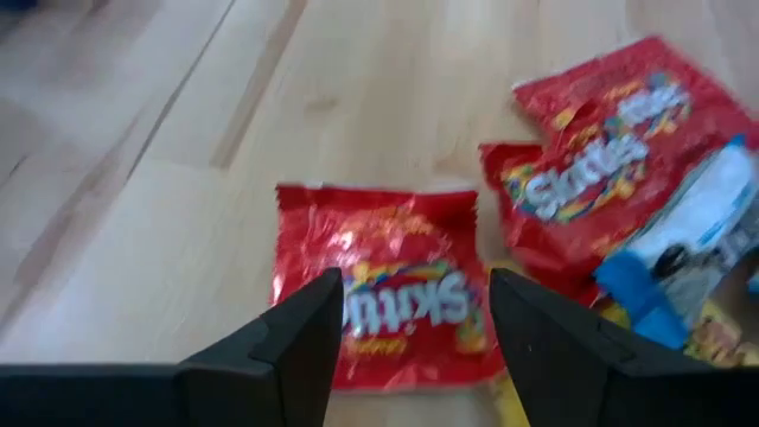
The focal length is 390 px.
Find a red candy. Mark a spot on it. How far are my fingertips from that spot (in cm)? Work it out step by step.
Where the fingertips would meet: pixel (418, 284), depth ≈ 11.0 cm
Red candy: pixel (394, 236), depth ≈ 12.7 cm
Forward = object depth − fingertip depth = 12.7 − 11.0 = 1.7 cm
Right of the fingertips ≈ -0.6 cm
Down from the fingertips ≈ -1.3 cm
Total distance = √(forward² + right² + down²) = √(1.7² + (-0.6)² + (-1.3)²) = 2.2 cm
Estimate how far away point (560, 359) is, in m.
0.07
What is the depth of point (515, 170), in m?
0.14
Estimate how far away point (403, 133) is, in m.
0.17
